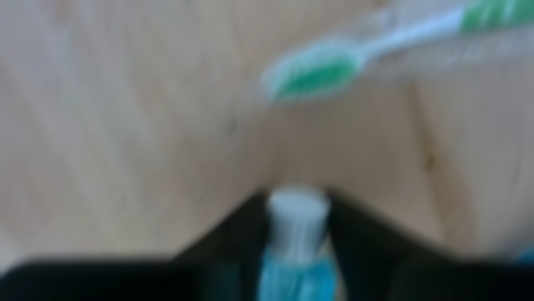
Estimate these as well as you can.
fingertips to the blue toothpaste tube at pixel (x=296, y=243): 2.3 centimeters
